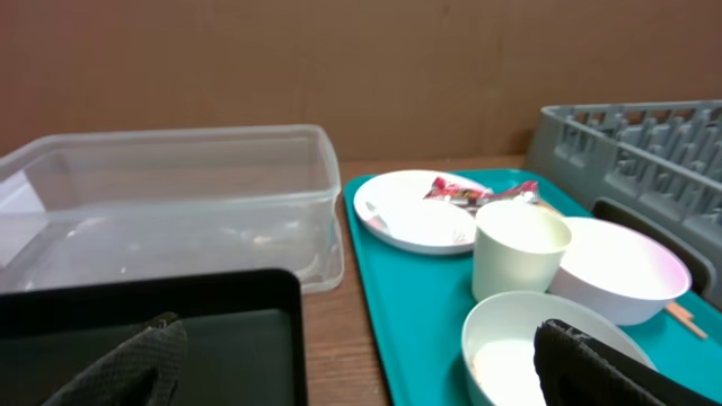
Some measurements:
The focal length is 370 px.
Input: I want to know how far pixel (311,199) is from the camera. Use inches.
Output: 12.0 inches
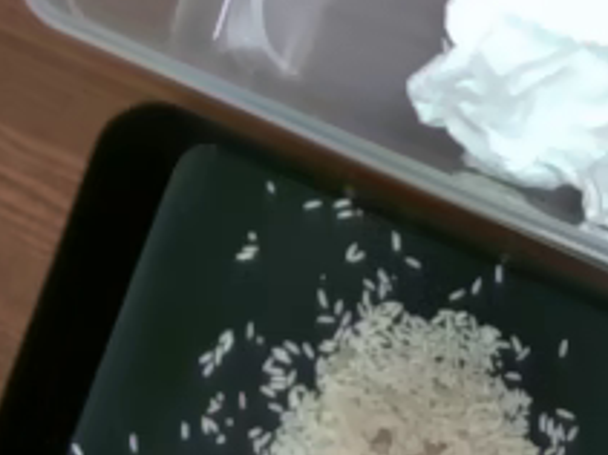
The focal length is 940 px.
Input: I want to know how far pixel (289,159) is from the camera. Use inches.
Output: 15.2 inches
